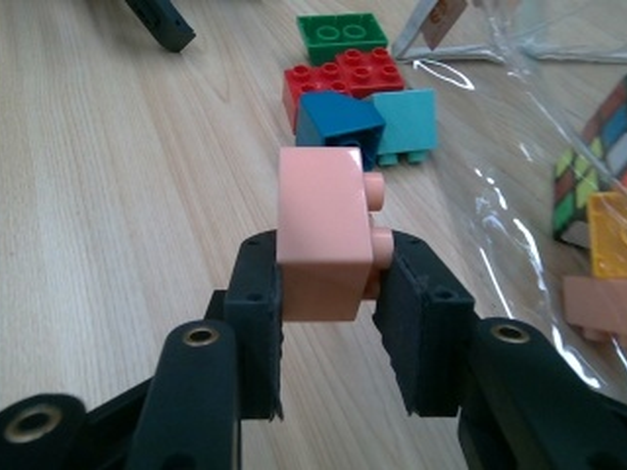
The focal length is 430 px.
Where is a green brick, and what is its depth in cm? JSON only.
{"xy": [334, 34], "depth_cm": 24.7}
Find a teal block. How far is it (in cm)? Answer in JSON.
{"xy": [404, 106], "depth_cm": 20.5}
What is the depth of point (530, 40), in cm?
29.6
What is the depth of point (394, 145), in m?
0.206
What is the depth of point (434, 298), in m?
0.073
